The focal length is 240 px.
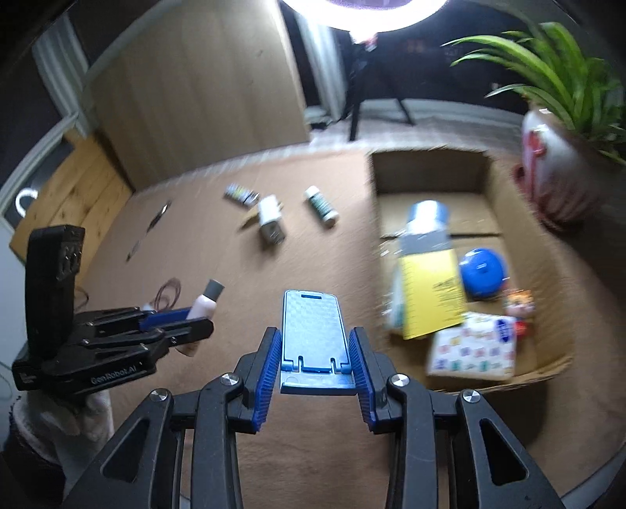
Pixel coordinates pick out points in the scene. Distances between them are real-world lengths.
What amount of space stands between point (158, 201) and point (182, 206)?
12.8 centimetres

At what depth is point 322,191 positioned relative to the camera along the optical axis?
0.334 metres

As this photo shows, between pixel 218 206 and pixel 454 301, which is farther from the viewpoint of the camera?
pixel 218 206

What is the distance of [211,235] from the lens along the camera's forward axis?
13.52 inches

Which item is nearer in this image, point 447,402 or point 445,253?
point 447,402

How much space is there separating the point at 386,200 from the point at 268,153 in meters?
0.285

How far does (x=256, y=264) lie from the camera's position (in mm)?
292

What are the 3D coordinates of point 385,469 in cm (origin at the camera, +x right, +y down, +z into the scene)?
(6.0, 16.6, 14.4)

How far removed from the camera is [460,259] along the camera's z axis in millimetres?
224

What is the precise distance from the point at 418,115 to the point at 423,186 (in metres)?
0.288

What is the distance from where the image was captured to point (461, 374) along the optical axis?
14.5 cm

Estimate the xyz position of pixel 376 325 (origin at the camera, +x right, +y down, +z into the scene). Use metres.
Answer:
(0.058, 0.051, 0.218)

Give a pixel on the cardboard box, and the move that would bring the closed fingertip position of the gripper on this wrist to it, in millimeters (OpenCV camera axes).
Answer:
[430, 172], offset (148, -162, 134)

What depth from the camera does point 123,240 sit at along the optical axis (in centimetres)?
43.9

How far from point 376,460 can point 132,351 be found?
0.200m

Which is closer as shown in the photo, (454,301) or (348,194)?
(454,301)

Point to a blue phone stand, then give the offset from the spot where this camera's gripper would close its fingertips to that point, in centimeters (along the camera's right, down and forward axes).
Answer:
[312,339], offset (-0.2, -0.2, -1.0)

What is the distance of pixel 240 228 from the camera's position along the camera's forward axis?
33.5 centimetres

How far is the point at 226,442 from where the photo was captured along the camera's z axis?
0.161 feet
